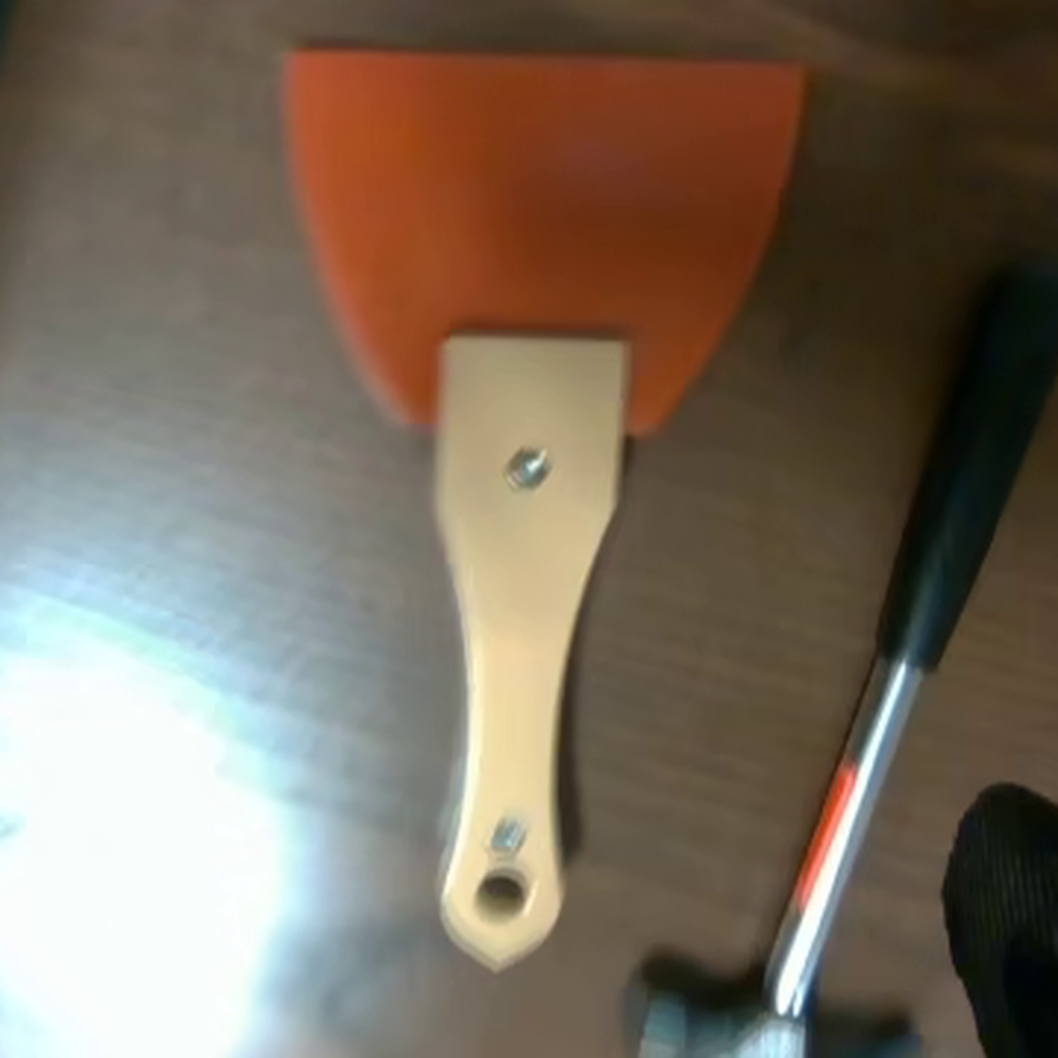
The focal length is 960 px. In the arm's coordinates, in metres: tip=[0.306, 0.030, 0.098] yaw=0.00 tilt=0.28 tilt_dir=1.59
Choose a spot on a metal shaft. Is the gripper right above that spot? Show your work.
Metal shaft: at (894, 680)
Spot straight below the gripper: (399, 613)
Gap right in the picture: about 0.102 m
Gap up in the picture: about -0.011 m
Picture right, in the arm's axes = (cos(yaw), sin(yaw)) = (cos(0.00), sin(0.00)) = (1.000, 0.000)
Picture up, in the arm's axes = (-sin(yaw), cos(yaw)) = (0.000, 1.000)
Move = gap right * picture right + gap up * picture up = 0.102 * (1.000, 0.000) + (-0.011) * (0.000, 1.000) = (0.102, -0.011) m
Target = tip + move = (0.306, 0.030) + (0.102, -0.011) = (0.408, 0.019) m
Length of the move = sqrt(0.102^2 + (-0.011)^2) = 0.103 m
Lined up (within 0.02 m)? 0.103 >= 0.02, so no
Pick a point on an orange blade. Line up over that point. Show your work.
Orange blade: at (542, 192)
Spot straight below the gripper: (399, 613)
Gap right in the picture: about 0.027 m
Gap up in the picture: about 0.085 m
Picture right, in the arm's axes = (cos(yaw), sin(yaw)) = (cos(0.00), sin(0.00)) = (1.000, 0.000)
Picture up, in the arm's axes = (-sin(yaw), cos(yaw)) = (0.000, 1.000)
Move = gap right * picture right + gap up * picture up = 0.027 * (1.000, 0.000) + 0.085 * (0.000, 1.000) = (0.027, 0.085) m
Target = tip + move = (0.306, 0.030) + (0.027, 0.085) = (0.333, 0.115) m
Length of the move = sqrt(0.027^2 + 0.085^2) = 0.089 m
Already lined up (within 0.02 m)? 0.089 >= 0.02, so no
